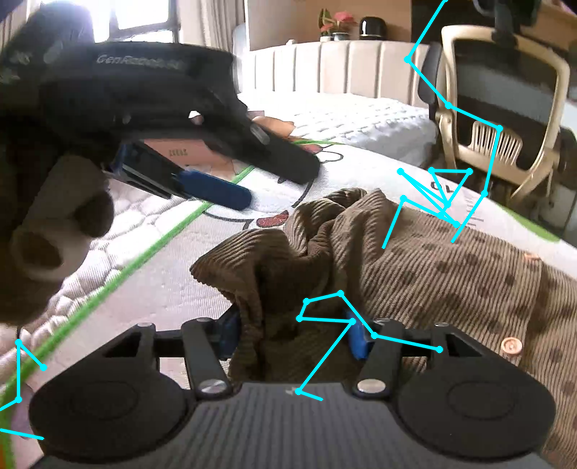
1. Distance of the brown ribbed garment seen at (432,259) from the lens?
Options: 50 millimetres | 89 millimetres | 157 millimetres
157 millimetres
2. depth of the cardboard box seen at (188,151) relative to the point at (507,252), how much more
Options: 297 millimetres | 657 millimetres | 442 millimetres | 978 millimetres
297 millimetres
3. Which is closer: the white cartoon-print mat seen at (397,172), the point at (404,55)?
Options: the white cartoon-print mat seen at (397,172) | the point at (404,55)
the white cartoon-print mat seen at (397,172)
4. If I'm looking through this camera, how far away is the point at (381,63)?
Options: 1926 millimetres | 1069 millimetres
1069 millimetres
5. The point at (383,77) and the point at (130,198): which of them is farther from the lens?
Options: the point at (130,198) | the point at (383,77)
the point at (383,77)
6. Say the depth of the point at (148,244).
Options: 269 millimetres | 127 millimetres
269 millimetres
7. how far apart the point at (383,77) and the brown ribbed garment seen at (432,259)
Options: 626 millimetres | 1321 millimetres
1321 millimetres
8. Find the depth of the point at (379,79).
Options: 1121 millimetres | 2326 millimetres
1121 millimetres
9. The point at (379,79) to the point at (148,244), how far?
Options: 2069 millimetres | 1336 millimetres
1336 millimetres
